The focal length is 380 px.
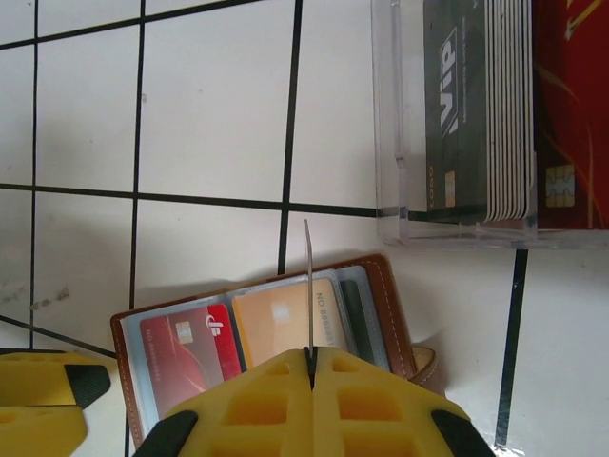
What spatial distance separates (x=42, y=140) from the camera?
25.5 cm

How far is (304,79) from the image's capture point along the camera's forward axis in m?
0.172

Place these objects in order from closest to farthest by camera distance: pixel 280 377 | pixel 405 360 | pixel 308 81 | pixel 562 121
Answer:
pixel 280 377
pixel 562 121
pixel 405 360
pixel 308 81

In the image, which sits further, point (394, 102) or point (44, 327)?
point (44, 327)

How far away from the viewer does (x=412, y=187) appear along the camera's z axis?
15.3 cm

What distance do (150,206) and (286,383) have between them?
0.171 m

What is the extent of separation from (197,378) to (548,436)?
0.151 meters

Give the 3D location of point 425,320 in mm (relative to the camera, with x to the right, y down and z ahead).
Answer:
(50, 36, 153)

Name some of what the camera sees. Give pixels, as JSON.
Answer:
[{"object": "clear tray", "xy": [391, 143]}]

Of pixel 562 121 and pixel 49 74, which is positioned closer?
pixel 562 121

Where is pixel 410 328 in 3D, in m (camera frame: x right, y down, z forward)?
(0.044, 0.040, 0.156)

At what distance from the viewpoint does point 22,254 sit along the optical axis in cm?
27.0

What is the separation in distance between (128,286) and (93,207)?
5.6 cm

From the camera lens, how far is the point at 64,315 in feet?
0.827

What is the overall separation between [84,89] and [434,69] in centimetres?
21.4

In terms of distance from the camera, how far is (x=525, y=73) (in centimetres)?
8.7

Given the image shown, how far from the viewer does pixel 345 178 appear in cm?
16.5

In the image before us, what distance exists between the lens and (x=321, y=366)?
0.261ft
